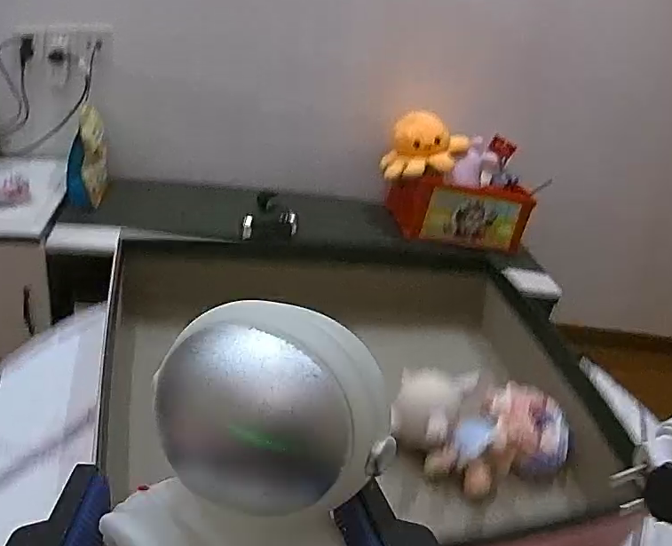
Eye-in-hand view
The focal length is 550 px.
Prompt: From this vantage point, how far off is the point at (282, 113)? (in feet)
Response: About 4ft.

Prompt: The point at (656, 302) vs the point at (272, 185), which is nearer the lens?
Response: The point at (272, 185).

Prompt: Could you estimate how far the point at (623, 209) is from the camera? (in feet)
Response: About 5ft.

Prompt: What distance separates the point at (88, 137) from the camera? (in feet)
Response: About 4ft.

Prompt: which is deeper the point at (628, 134) or the point at (307, 410)
Response: The point at (628, 134).

Prompt: Compute the norm of the vector from the point at (623, 209) to the point at (307, 410). (in feet)
Response: About 6ft.

